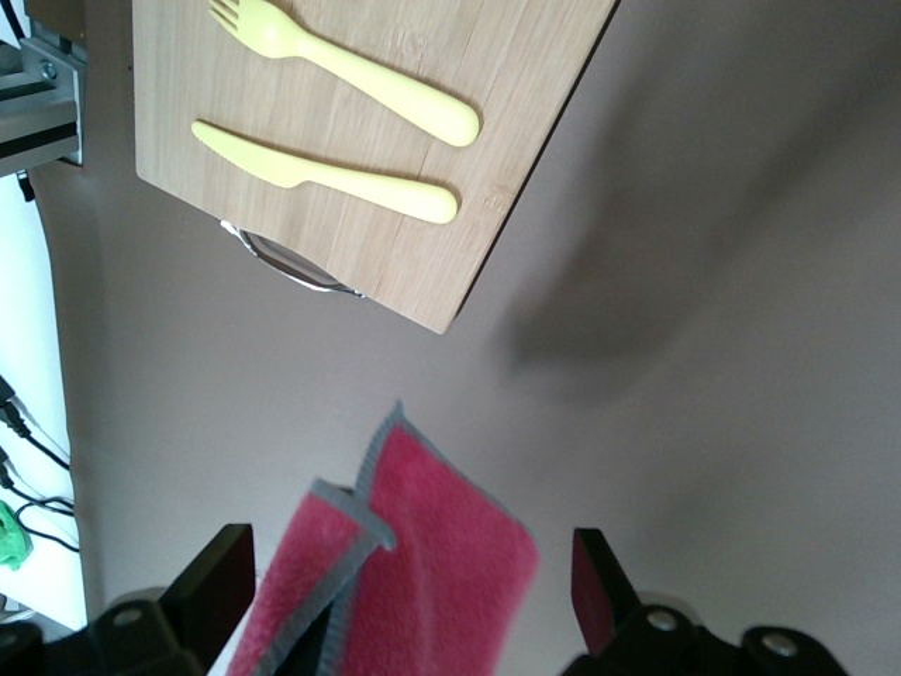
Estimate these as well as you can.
Query: Tell me how to nudge the arm so it's aiming right at the crimson-pink cloth at pixel (430,609). In mm, please. Roughly is fine. Return JSON. Count left and down as positive.
Result: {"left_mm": -3, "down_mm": 27}
Query: Is the wooden board at pixel (511,57) further left than the gripper is? Return JSON.
Result: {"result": false}
Query: How far forward of the tool tip is the wooden board at pixel (511,57), along the tool axis (mm)? Roughly is fine. Return JSON.
Result: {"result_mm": 120}
